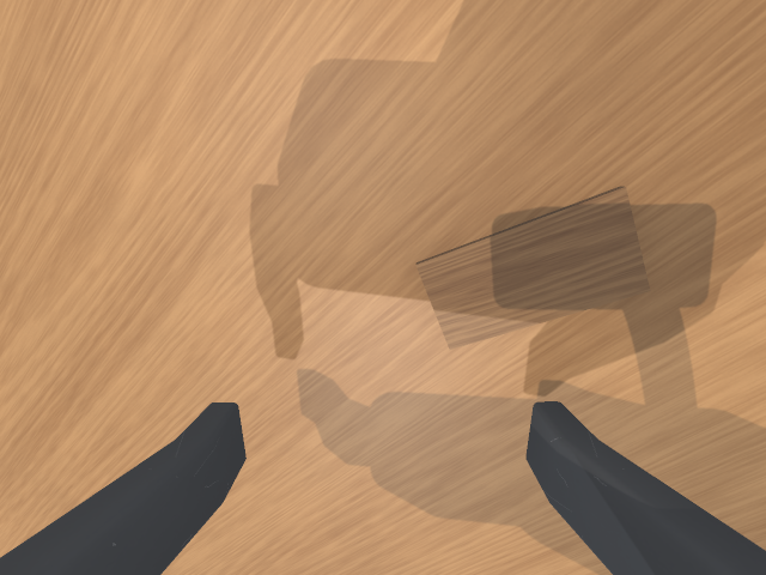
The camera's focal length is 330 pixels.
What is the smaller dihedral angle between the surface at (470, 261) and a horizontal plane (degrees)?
0 deg.
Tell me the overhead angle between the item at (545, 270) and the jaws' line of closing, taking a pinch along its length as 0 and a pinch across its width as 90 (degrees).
23 deg.
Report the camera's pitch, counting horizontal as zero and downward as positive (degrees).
70 deg.
